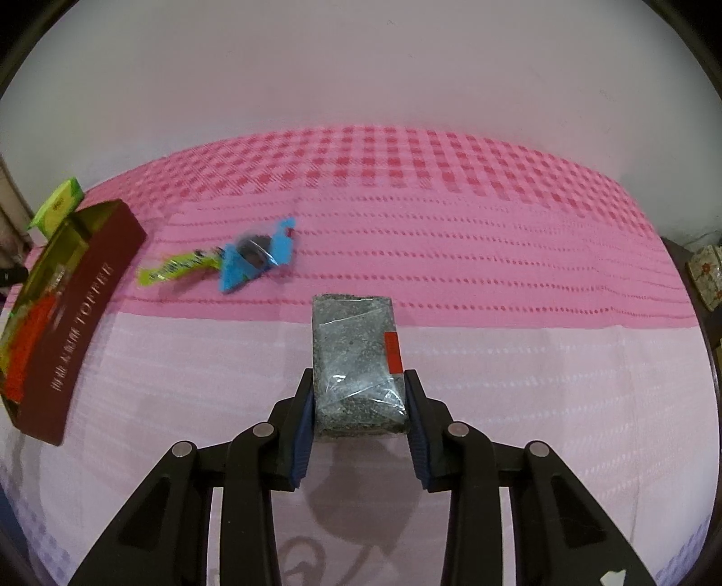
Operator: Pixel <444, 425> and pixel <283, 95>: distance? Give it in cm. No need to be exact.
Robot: Somewhere around 38 cm.
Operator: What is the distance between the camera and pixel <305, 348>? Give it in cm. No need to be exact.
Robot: Around 15 cm.
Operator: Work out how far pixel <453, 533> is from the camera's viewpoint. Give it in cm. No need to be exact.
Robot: Roughly 4 cm from the viewpoint.
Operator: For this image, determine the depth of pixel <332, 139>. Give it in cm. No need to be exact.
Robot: Depth: 28 cm.
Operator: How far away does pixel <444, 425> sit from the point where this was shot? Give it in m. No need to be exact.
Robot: 0.08 m or so.
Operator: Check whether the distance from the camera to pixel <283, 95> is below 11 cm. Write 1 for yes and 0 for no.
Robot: 0
